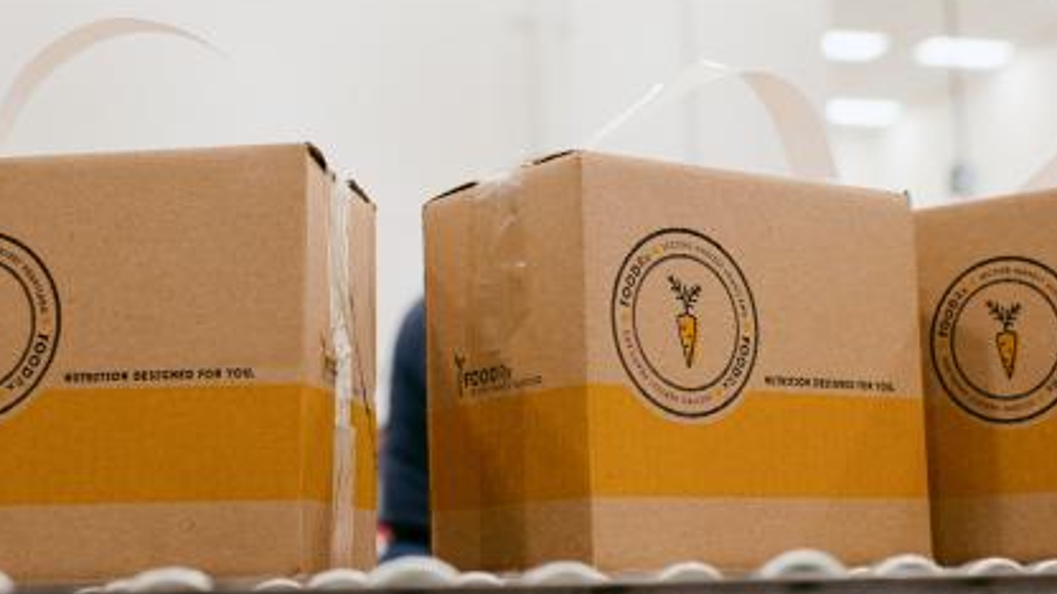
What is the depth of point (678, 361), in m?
0.792
